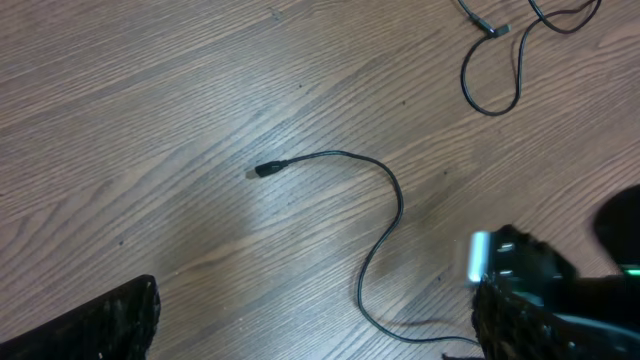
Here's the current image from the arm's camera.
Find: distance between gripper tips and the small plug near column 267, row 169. 29.8 centimetres
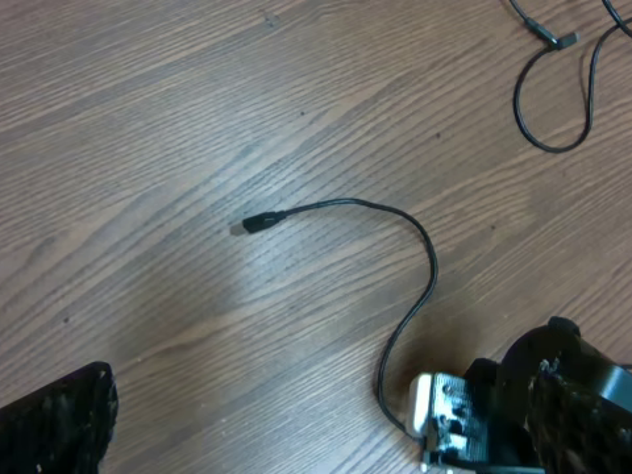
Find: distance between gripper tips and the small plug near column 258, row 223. 29.8 centimetres
